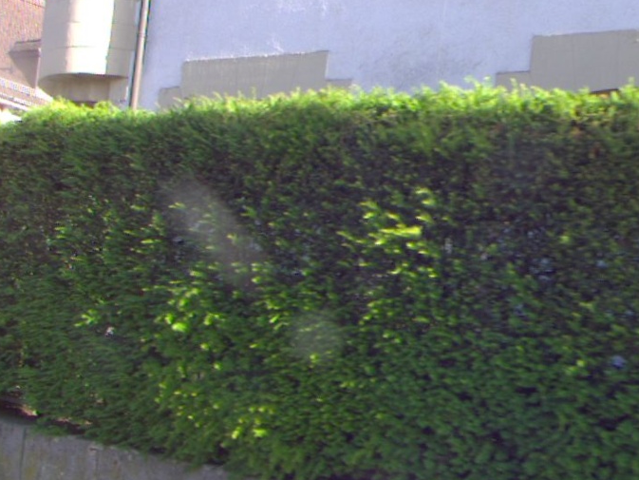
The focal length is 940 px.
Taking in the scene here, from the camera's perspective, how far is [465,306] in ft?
14.0

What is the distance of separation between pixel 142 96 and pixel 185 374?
20.2 ft

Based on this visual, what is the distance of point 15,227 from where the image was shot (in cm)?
657

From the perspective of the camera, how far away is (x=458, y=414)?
4.19 meters

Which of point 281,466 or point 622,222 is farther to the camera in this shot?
point 281,466

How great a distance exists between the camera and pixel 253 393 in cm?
495

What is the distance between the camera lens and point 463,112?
476 cm

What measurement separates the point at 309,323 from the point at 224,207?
34.5 inches

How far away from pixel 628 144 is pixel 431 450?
162 centimetres

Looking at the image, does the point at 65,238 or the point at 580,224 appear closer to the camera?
the point at 580,224

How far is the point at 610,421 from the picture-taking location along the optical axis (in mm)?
3807

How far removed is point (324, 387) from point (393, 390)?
0.40 m

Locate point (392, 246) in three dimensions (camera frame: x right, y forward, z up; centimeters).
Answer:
(36, 452, -3)

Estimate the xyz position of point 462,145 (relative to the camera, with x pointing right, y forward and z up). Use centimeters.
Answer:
(69, 450, 43)

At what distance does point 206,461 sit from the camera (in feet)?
17.0

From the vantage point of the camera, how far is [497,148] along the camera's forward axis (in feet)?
14.4

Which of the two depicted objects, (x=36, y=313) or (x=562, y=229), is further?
(x=36, y=313)

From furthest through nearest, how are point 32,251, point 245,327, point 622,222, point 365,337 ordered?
point 32,251 → point 245,327 → point 365,337 → point 622,222

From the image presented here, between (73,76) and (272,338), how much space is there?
711cm

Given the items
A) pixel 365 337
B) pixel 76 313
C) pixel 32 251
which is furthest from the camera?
pixel 32 251

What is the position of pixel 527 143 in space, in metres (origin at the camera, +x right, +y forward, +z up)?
(0.98, 4.38, 0.44)

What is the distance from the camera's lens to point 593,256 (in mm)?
3930

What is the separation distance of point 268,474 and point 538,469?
1551mm
